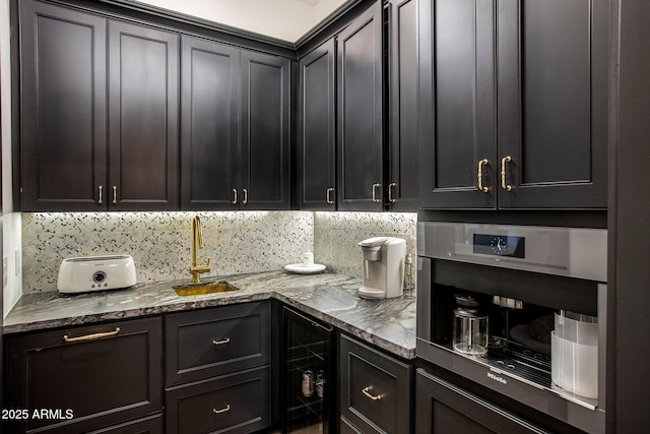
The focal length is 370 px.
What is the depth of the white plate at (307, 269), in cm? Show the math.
Endpoints: (284, 268), (326, 268)
True span ~ 33.4 cm
Apparent span = 326 - 284 = 42 px
Depth = focal length * true span / apparent span = 370 * 33.4 / 42 = 294.2 cm
